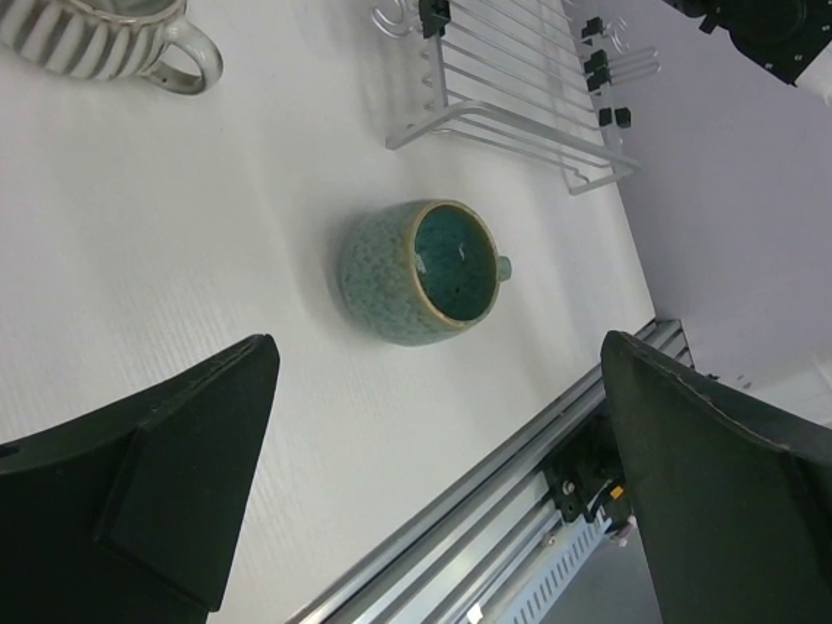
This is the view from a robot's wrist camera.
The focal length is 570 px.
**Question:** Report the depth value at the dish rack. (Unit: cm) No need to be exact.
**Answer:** 66 cm

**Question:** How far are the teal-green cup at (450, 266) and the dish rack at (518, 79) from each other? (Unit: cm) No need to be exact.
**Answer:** 32 cm

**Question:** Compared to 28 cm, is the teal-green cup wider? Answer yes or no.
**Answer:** No

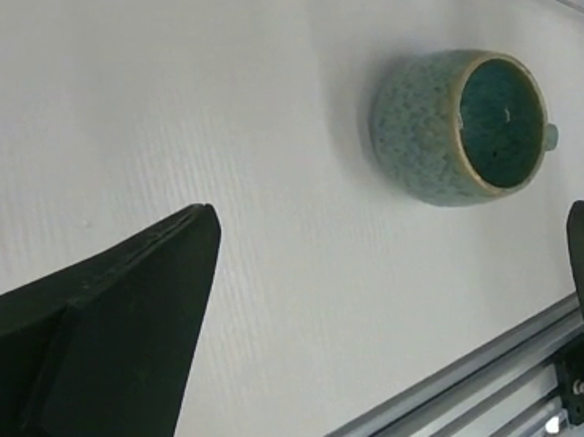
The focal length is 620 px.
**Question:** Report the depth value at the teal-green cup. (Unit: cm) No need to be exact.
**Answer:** 44 cm

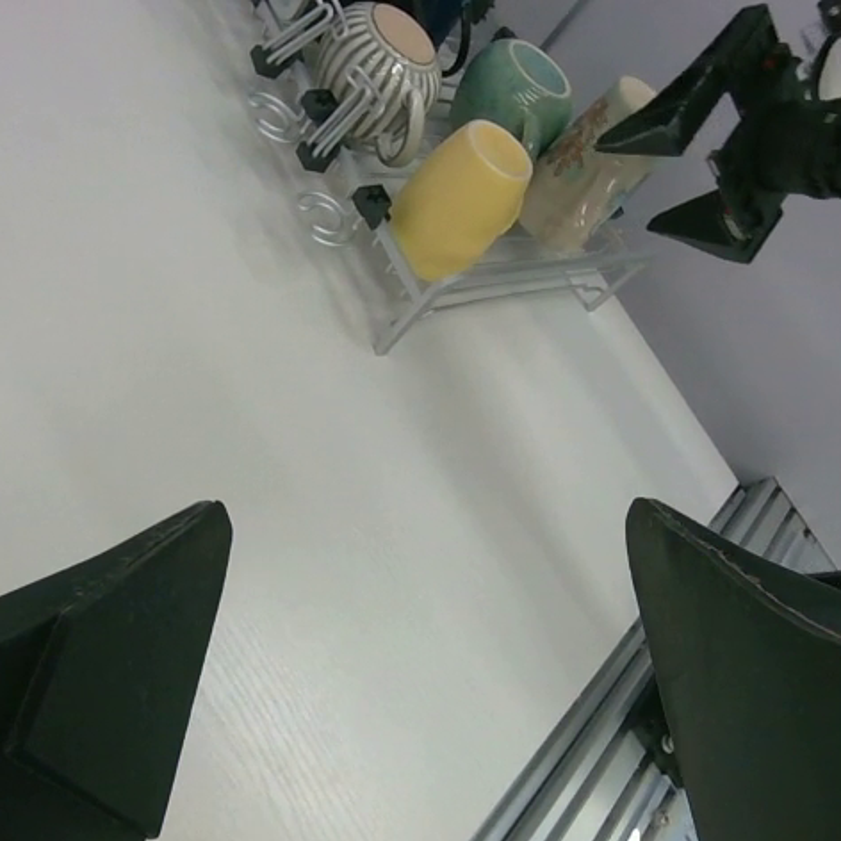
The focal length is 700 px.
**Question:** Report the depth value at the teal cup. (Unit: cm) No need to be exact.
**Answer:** 61 cm

